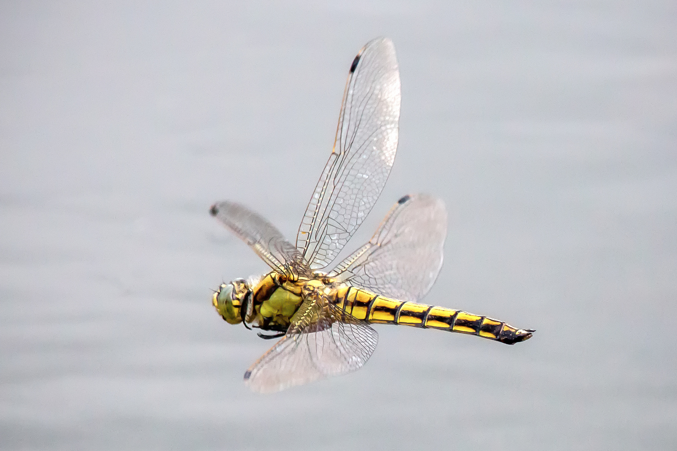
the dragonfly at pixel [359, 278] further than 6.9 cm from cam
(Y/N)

Y.

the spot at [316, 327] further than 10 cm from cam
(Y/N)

Y.

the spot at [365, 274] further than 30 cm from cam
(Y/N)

N.

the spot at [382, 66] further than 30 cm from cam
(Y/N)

N.

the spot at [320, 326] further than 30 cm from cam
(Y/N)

N.

